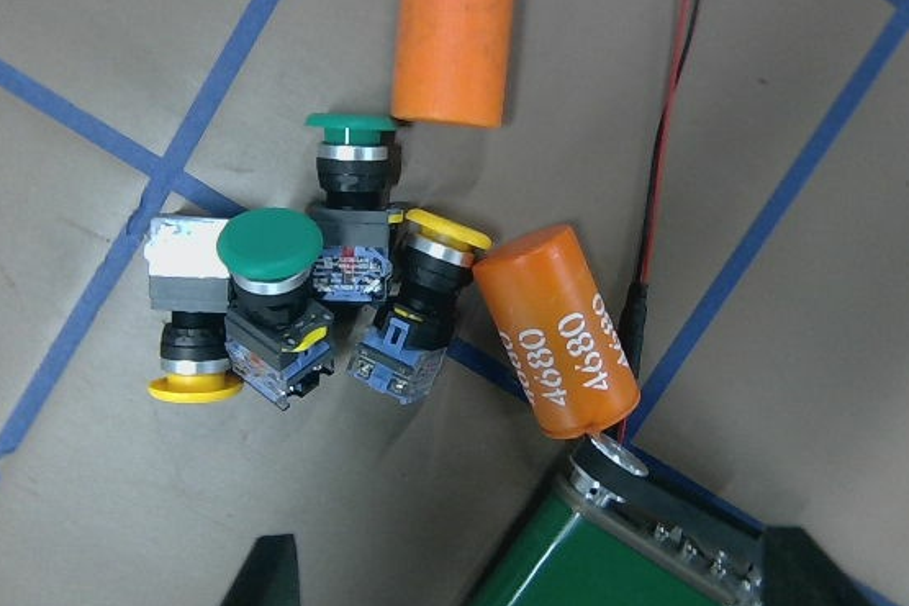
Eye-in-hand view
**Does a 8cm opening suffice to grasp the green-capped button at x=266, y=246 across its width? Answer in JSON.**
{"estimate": true}

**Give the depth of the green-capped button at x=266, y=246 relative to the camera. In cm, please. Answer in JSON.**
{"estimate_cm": 27.7}

